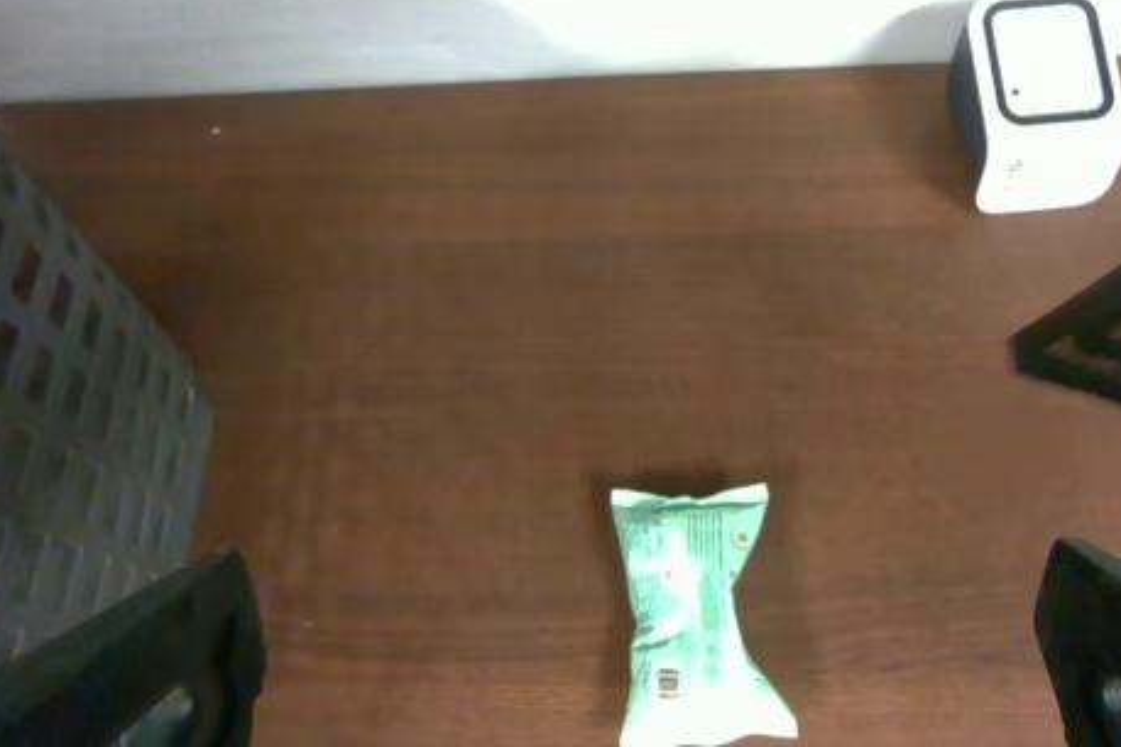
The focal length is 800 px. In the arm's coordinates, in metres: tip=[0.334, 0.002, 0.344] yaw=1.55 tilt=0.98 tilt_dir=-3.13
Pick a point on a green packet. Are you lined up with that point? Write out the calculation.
Green packet: pixel (703, 696)
Spot straight below the gripper: (690, 726)
Gap right in the picture ≈ 0.008 m
Gap up in the picture ≈ 0.011 m
Picture right, in the arm's axes = (cos(yaw), sin(yaw)) = (cos(1.55), sin(1.55)) = (0.021, 1.000)
Picture up, in the arm's axes = (-sin(yaw), cos(yaw)) = (-1.000, 0.021)
Move = gap right × picture right + gap up × picture up = 0.008 × (0.021, 1.000) + 0.011 × (-1.000, 0.021) = (-0.011, 0.008) m
Target = tip + move = (0.334, 0.002) + (-0.011, 0.008) = (0.323, 0.010) m
Distance to move = √((-0.011)² + 0.008²) = 0.014 m
Lined up (within 0.02 m)? 0.014 < 0.02, so yes
